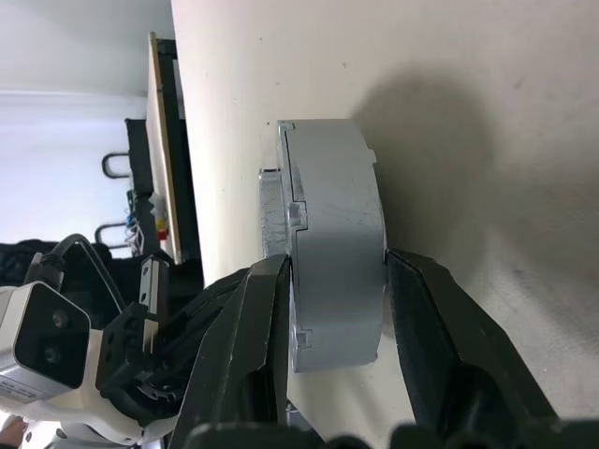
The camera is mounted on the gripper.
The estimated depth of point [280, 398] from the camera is 70 mm.
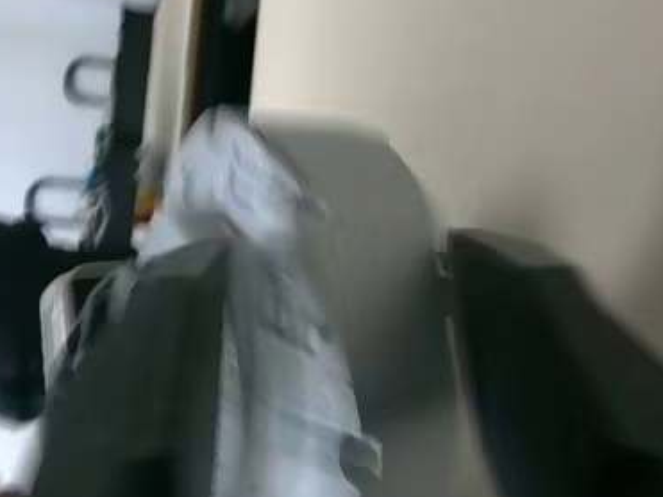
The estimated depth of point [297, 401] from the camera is 98 mm.
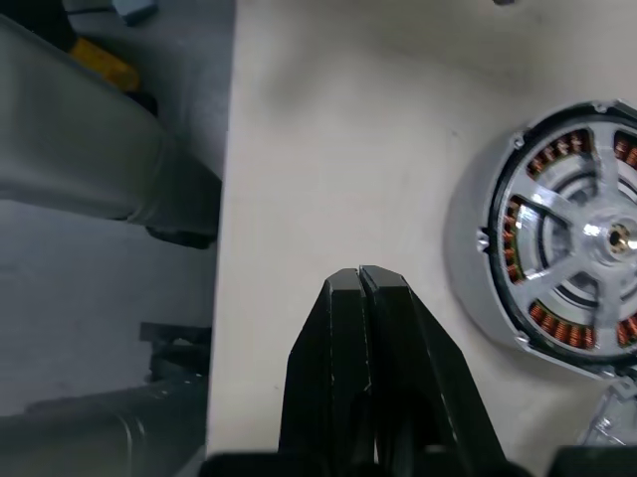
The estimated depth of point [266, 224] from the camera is 143 mm.
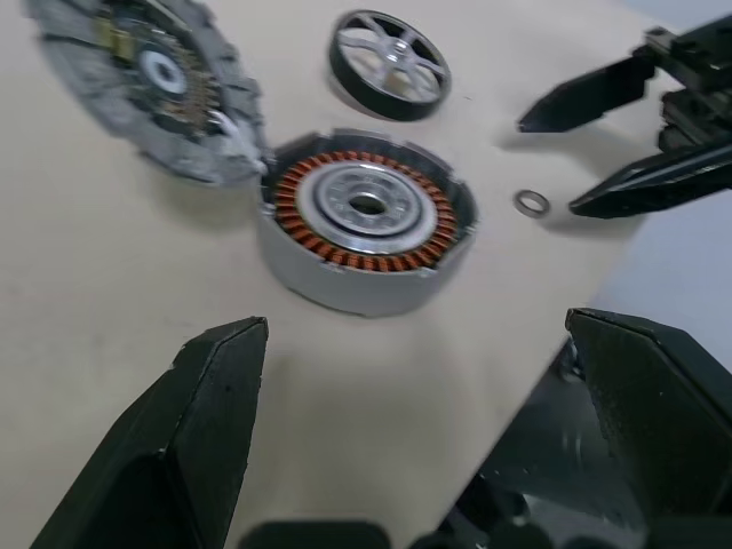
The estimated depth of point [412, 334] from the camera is 178 mm.
